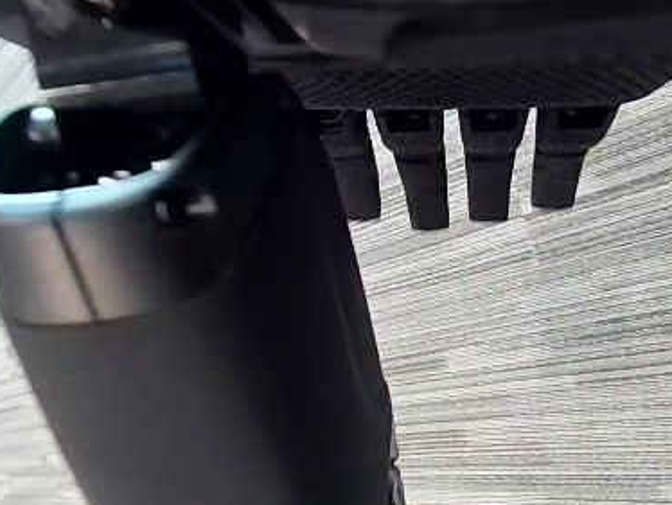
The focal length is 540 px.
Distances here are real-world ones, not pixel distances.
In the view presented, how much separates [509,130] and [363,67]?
0.220 feet

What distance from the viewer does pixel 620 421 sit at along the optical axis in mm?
555

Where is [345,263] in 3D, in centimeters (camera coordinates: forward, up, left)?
(7.3, -0.1, -0.2)

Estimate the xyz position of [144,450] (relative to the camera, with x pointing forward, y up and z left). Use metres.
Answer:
(0.056, -0.019, 0.018)

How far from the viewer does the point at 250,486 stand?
0.191 feet

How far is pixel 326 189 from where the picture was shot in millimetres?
69

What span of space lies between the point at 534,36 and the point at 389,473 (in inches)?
2.50

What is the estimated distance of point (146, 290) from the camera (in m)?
0.050

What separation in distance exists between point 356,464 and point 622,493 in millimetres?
639

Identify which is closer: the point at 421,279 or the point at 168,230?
the point at 168,230

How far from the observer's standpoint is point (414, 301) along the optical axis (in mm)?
724

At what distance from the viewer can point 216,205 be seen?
0.051 m

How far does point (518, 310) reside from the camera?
0.618 m

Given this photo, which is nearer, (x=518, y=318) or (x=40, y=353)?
(x=40, y=353)

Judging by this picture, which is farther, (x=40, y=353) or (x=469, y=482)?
(x=469, y=482)

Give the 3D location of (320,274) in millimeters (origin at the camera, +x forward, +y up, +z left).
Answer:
(64, -3, 1)

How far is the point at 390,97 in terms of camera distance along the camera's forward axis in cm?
7.6

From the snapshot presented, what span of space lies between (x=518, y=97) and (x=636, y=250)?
0.523 m

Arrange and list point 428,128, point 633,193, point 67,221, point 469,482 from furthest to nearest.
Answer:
point 469,482 > point 633,193 > point 428,128 > point 67,221

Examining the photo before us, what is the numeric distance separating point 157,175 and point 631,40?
0.048 metres

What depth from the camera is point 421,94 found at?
0.075 metres

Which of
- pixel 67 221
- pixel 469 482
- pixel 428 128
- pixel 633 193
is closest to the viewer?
pixel 67 221
